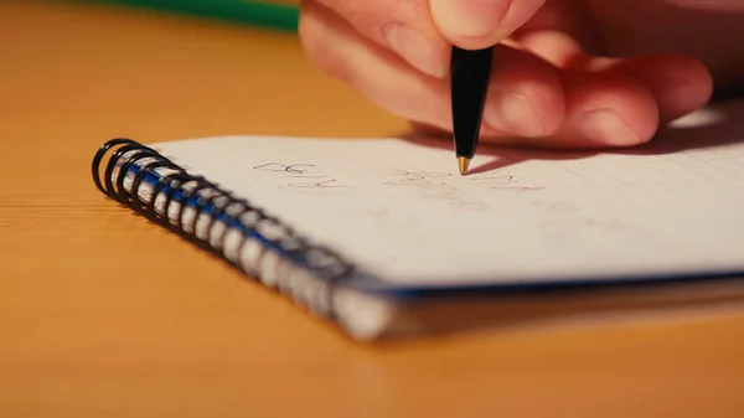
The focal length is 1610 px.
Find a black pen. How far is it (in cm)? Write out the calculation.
Position in the image: (469, 99)
Edge pixels: (463, 174), (473, 51)
Span in pixels = √((473 − 463)² + (174 − 51)²) = 123 px
True span ≈ 2.9 cm
Depth = focal length × true span / span in pixels = 1610 × 2.9 / 123 = 38.0 cm
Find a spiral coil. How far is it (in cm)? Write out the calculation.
Position in the image: (218, 222)
Edge pixels: (97, 153), (332, 287)
Span in pixels = √((332 − 97)² + (287 − 153)²) = 271 px
True span ≈ 5.1 cm
Depth = focal length × true span / span in pixels = 1610 × 5.1 / 271 = 30.3 cm
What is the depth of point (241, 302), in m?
0.290
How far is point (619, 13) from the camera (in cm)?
46.4
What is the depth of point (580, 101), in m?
0.381
